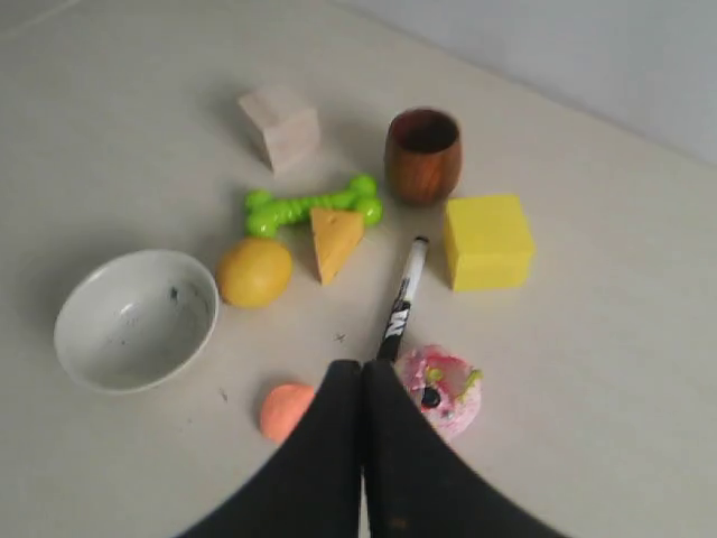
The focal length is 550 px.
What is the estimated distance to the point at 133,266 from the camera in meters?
0.484

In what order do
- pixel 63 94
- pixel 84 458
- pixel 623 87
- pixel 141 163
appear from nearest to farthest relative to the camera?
pixel 84 458, pixel 623 87, pixel 141 163, pixel 63 94

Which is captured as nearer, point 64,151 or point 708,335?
point 708,335

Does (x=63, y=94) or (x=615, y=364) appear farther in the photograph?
(x=63, y=94)

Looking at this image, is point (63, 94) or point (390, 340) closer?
point (390, 340)

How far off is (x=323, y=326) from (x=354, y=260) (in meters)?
0.072

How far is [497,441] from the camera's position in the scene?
0.409 meters

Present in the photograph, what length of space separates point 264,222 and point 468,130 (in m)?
0.242

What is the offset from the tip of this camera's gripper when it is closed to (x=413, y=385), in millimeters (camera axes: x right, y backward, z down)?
(39, -273, 64)

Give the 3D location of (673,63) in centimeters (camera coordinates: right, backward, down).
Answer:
(27.5, -48.4, -16.0)

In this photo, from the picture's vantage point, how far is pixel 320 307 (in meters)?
0.484

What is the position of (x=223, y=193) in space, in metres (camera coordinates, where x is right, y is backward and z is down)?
(-0.138, -0.572, -0.056)

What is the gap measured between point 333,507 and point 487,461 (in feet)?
1.217

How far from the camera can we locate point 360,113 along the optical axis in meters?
0.623

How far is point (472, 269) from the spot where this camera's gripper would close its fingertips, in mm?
347

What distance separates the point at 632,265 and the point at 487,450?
0.211 metres

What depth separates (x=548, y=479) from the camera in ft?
1.287

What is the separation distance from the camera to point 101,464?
1.389 feet

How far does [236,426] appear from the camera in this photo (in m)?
0.431

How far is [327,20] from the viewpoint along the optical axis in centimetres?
72.6

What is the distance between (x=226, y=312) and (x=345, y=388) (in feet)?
1.331

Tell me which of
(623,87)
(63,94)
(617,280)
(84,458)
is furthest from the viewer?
(63,94)

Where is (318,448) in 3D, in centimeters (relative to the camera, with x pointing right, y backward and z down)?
(-0.6, -8.1, 2.9)

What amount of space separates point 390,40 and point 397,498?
68.7 cm

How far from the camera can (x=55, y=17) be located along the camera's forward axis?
780 millimetres

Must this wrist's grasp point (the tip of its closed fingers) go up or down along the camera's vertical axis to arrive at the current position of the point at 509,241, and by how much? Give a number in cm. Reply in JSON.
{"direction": "up", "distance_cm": 3.9}

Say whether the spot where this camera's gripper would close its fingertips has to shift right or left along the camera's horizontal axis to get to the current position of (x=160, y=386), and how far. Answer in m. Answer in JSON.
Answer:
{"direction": "left", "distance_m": 0.162}
